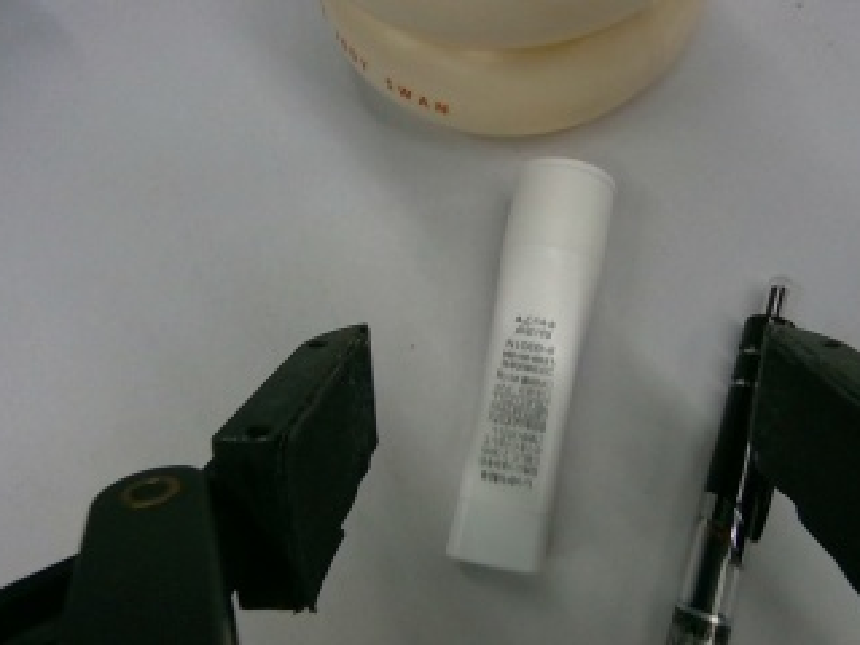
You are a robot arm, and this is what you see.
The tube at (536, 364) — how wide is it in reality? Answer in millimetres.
19 mm, roughly.
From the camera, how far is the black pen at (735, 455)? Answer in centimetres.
12.8 cm or so.
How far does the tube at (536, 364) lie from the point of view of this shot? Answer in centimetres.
Looks like 12.3 cm.
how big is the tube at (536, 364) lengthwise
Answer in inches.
I'd put the tube at (536, 364) at 3.5 in.
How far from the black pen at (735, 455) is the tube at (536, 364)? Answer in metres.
About 0.049 m.
